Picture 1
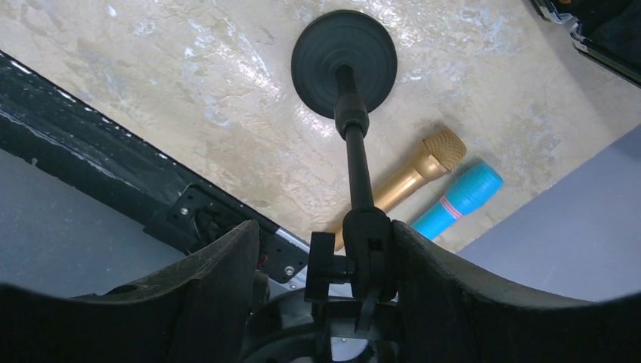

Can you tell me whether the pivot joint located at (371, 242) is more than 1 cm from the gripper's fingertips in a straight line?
Yes.
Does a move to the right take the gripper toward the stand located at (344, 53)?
Yes.
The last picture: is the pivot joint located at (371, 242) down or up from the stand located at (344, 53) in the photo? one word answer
Down.
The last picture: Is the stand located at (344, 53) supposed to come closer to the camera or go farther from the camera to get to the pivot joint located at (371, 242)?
Closer.
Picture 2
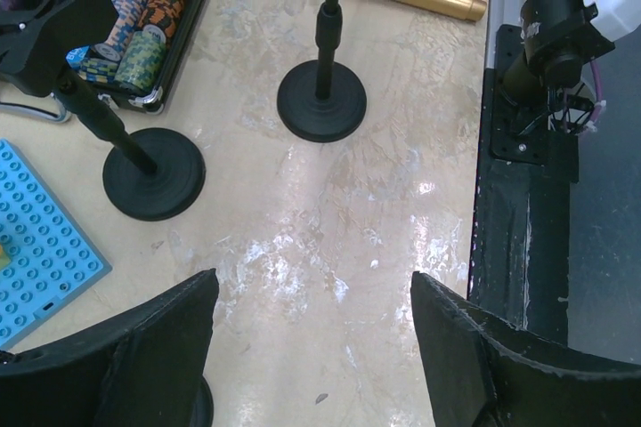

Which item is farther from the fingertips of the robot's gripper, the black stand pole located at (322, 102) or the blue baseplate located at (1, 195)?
The blue baseplate.
